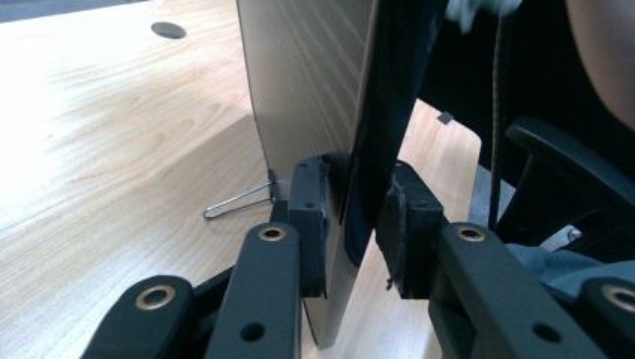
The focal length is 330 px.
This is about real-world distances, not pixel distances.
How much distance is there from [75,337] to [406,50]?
0.864 ft

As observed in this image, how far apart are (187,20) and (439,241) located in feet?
1.927

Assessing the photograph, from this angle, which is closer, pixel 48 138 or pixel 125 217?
pixel 125 217

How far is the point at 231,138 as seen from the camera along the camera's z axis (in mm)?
382

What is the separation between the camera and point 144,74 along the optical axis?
1.334 feet

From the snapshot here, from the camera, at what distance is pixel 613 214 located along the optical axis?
0.387m

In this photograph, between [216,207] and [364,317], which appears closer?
[364,317]

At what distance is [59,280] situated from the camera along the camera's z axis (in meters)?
0.229

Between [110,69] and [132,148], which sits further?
[110,69]

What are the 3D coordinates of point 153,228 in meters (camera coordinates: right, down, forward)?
(-0.141, 0.041, 0.278)

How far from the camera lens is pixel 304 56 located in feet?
0.407

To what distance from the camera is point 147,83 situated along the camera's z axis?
1.302 ft

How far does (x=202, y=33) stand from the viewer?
0.519 meters

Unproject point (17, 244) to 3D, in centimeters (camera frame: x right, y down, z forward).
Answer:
(-21.9, 4.7, 23.5)

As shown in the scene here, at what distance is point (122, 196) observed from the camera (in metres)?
0.287

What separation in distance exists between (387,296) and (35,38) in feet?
1.627

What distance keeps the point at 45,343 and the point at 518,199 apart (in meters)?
0.531
